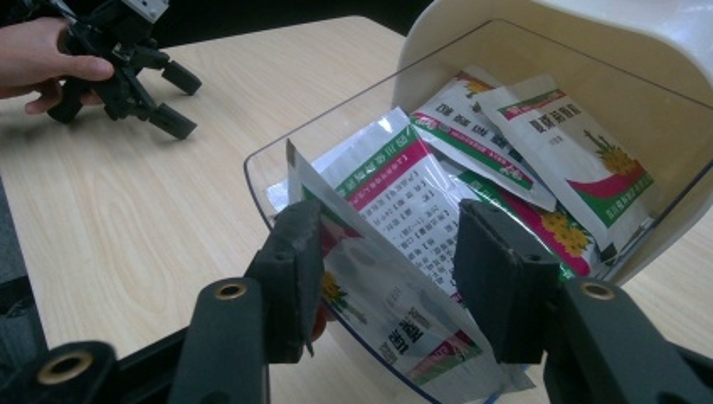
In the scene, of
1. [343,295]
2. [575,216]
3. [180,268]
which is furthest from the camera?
[180,268]

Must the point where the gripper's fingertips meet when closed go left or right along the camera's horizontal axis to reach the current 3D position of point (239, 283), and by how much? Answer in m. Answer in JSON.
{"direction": "left", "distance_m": 0.031}

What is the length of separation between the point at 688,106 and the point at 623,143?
26 millimetres

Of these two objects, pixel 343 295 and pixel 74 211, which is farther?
pixel 74 211

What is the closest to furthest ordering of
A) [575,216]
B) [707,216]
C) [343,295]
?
[343,295] < [575,216] < [707,216]

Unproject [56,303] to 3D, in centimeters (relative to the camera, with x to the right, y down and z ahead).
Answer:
(-20.1, 6.8, 24.4)

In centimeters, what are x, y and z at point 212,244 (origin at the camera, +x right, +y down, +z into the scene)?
(-11.4, 3.3, 29.1)

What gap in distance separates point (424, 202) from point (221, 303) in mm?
82

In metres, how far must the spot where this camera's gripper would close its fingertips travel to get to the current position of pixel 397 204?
0.022

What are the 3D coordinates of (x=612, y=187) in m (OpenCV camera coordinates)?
(0.108, -0.007, 0.151)

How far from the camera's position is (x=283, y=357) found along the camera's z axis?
7.5 cm

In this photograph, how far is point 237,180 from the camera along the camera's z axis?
13.62 inches

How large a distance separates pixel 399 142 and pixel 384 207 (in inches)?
0.97

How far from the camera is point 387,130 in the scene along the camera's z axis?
13.7 centimetres

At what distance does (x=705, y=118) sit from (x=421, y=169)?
13.0cm

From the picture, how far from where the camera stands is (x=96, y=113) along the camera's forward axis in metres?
0.398

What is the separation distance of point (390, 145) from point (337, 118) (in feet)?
0.125

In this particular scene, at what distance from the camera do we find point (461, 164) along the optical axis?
142 millimetres

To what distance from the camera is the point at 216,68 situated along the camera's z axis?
495mm

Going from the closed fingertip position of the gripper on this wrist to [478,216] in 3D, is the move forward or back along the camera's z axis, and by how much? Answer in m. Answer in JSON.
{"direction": "back", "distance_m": 0.024}

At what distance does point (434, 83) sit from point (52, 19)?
36.4 centimetres

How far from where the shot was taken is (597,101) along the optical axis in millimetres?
175

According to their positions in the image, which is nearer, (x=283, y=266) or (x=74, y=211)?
(x=283, y=266)

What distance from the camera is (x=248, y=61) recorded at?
51.7 cm

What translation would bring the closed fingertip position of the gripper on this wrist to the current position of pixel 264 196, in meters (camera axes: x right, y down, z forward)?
(-0.045, -0.011, 0.034)

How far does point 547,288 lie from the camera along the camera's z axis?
69 millimetres

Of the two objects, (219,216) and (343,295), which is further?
(219,216)
